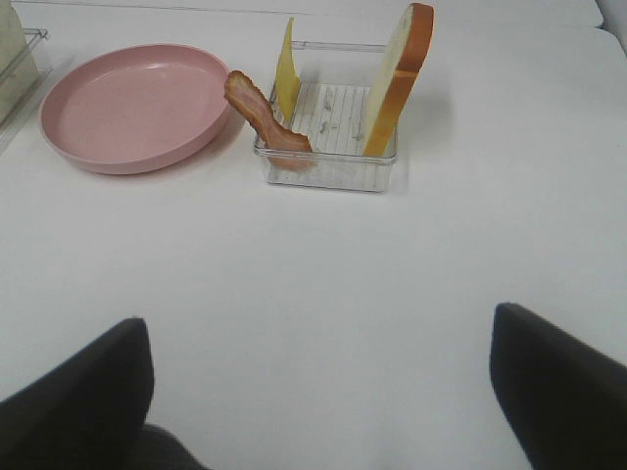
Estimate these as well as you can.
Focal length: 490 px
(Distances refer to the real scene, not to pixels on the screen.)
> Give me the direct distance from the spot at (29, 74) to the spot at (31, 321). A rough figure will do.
342 mm
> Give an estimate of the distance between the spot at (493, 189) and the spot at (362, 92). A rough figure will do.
194 mm
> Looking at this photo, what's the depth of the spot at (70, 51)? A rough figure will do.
643 mm
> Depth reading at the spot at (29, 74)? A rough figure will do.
592 mm
